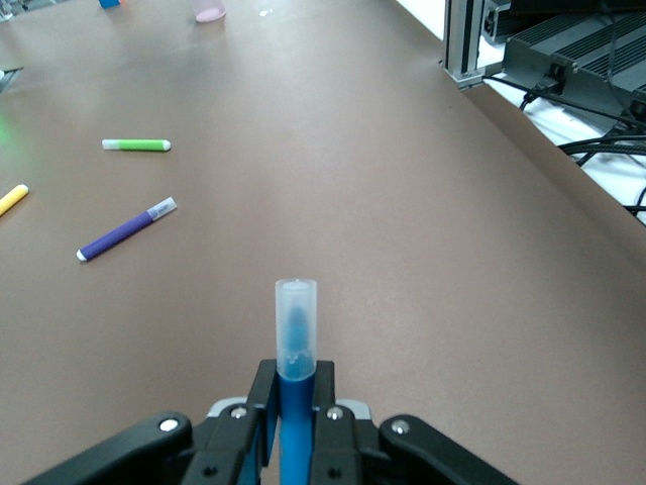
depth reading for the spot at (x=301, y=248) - 427 mm.
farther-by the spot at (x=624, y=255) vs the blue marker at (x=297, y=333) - 210 mm.
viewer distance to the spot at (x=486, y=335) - 327 mm.
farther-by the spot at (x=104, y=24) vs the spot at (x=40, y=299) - 686 mm.
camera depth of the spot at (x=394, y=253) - 401 mm.
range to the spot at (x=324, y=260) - 411 mm.
